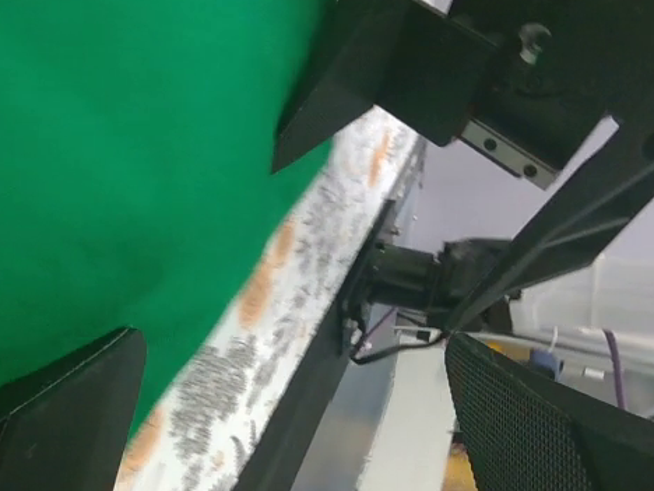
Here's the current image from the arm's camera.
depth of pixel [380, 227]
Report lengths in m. 0.582m.
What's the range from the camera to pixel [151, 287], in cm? 16.0cm.
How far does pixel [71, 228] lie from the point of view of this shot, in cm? 12.4cm.
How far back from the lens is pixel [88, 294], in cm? 13.5cm.
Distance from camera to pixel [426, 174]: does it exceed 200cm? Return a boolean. False
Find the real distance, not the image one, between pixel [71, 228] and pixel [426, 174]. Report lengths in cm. 73.7cm.
